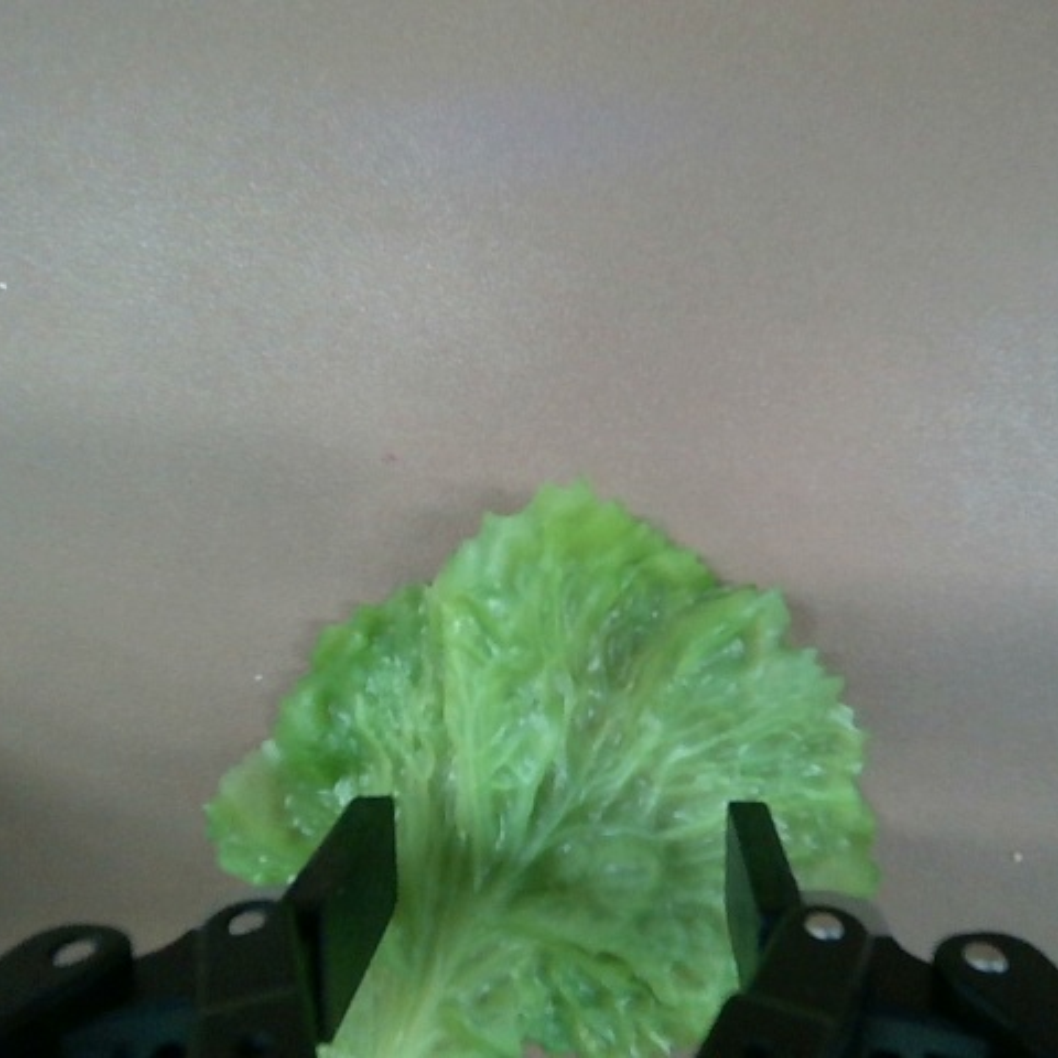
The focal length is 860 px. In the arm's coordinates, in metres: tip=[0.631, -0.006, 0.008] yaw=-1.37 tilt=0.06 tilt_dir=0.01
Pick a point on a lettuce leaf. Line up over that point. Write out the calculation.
Lettuce leaf: pixel (563, 706)
Spot straight below the gripper: (564, 843)
Offset right in the picture ≈ 0.000 m
Offset up in the picture ≈ 0.027 m
Picture right, in the arm's axes = (cos(yaw), sin(yaw)) = (cos(-1.37), sin(-1.37)) = (0.199, -0.980)
Picture up, in the arm's axes = (-sin(yaw), cos(yaw)) = (0.980, 0.199)
Move = offset right × picture right + offset up × picture up = 0.000 × (0.199, -0.980) + 0.027 × (0.980, 0.199) = (0.026, 0.005) m
Goal = tip + move = (0.631, -0.006) + (0.026, 0.005) = (0.657, -0.001) m
Length of the move = √(0.026² + 0.005²) = 0.026 m
Lined up to begin with (within 0.02 m)? 0.026 ≥ 0.02, so no
